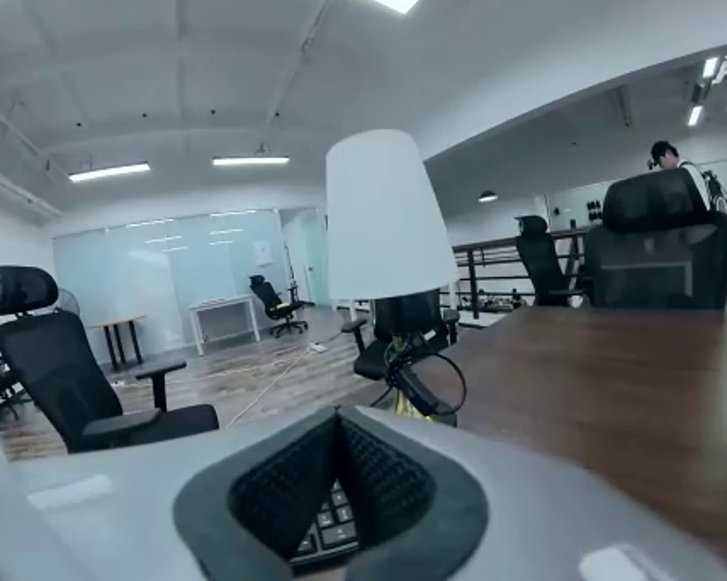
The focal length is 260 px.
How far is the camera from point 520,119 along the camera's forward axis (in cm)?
209.7

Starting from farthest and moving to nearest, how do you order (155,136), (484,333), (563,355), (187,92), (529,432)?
(155,136), (187,92), (484,333), (563,355), (529,432)

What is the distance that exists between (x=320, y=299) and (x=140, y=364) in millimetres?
4184

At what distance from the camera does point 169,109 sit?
2659mm

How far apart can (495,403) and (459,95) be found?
3.262m

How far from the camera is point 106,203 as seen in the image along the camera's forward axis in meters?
3.131

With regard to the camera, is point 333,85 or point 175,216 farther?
point 175,216

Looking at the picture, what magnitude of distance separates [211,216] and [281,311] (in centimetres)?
233.2

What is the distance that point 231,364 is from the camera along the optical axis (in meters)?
2.990

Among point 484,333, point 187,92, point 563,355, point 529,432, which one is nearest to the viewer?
point 529,432

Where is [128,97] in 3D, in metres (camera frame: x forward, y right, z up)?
(2.066, -3.116, 2.598)

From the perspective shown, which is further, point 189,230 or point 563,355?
point 189,230

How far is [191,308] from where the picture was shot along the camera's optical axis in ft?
11.326

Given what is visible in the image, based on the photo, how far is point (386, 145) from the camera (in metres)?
0.246

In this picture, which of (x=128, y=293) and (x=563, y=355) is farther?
(x=128, y=293)

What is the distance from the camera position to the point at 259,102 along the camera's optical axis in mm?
3273

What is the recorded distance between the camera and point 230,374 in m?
2.657

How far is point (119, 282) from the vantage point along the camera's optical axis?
334.2 cm

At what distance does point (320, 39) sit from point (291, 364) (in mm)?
3963

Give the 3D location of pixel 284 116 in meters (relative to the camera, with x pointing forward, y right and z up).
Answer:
(3.752, -1.324, 3.027)

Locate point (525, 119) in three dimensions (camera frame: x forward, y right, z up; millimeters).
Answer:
(2090, 1687, 1695)

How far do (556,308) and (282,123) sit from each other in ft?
15.755

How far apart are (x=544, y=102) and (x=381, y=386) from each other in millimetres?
2827
